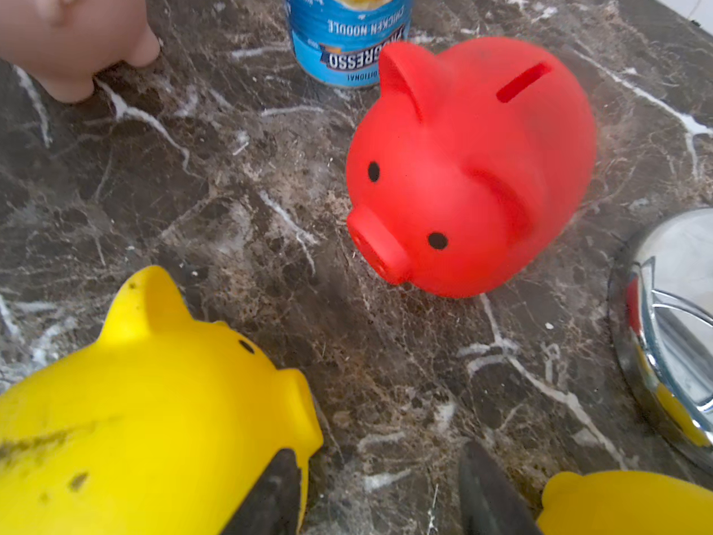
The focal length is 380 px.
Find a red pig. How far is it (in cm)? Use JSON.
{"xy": [471, 167], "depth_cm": 13.1}
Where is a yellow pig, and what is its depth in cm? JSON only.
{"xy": [101, 443], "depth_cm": 10.2}
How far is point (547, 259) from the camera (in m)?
0.23
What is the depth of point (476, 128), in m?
0.14
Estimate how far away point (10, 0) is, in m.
0.18
